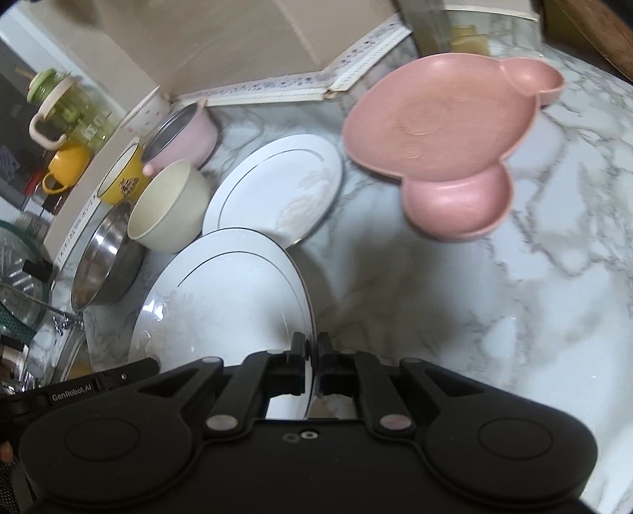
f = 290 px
Operator: I want to know how far the pink sectioned plate at (439, 134) is from the camera. Measure in cm.
Robot: The camera is 21.9 cm from the pink sectioned plate at (439, 134).
Operator: Could you figure out which of the surface at (337, 68) and the surface at (450, 343) is farther away?
Robot: I think the surface at (337, 68).
Operator: How far away from the viewer does the surface at (386, 329) sit, in cm?
Robot: 17.5 cm from the camera.
Operator: Depth order question: does the surface at (165, 190) come after the surface at (353, 237) going away from the camera? (Y/N)
Robot: Y
